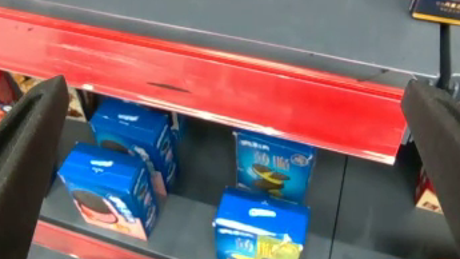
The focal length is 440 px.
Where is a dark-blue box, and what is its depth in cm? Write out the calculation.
Pixel: (260, 223)
Opposite edges: (213, 223), (303, 247)
Span in pixels = √((303 - 213)² + (247 - 223)²) = 93 px
Actual span ≈ 10.4 cm
Distance = focal length · actual span / span in pixels = 440 · 10.4 / 93 = 49.2 cm
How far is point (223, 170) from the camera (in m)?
0.652
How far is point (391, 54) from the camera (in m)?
0.242
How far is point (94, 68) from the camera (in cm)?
28.4
